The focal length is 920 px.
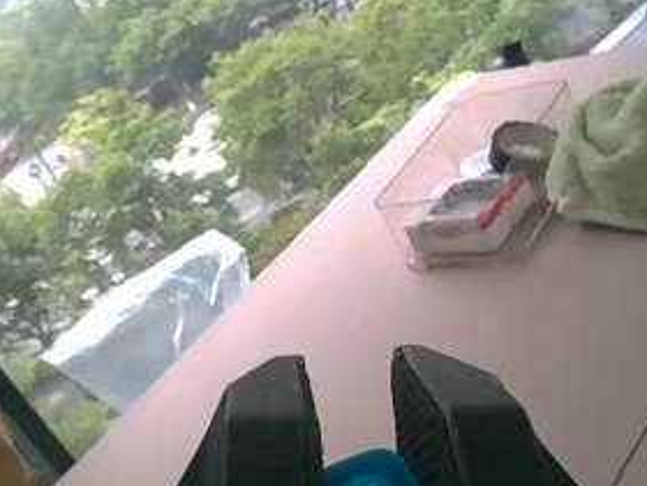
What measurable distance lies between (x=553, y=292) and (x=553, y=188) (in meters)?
0.07

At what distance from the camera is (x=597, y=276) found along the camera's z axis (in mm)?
510

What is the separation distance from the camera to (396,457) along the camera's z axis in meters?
0.08

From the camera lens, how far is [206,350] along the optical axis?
2.256ft

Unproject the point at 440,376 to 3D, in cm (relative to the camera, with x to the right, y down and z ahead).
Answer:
(1.1, 1.3, 9.0)

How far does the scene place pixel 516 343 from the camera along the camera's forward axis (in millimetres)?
495

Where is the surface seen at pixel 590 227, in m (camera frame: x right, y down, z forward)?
(0.155, -0.007, 0.551)

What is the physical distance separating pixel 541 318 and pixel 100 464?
326mm

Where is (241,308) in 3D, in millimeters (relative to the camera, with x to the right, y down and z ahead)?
(-63, 53, 711)

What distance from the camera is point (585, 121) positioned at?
22.52 inches

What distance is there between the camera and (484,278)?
562mm

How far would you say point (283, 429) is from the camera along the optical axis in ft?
0.24

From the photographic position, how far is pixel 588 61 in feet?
2.37

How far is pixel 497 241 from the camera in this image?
56.7cm
